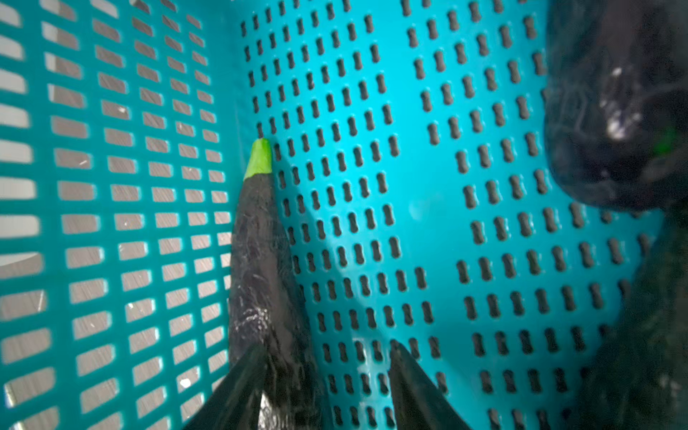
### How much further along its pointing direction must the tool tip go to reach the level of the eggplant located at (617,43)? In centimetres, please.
1.6 cm.

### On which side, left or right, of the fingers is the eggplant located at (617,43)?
Right.

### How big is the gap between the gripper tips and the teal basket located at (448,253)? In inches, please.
2.6 in.

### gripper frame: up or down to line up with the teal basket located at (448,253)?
Up.

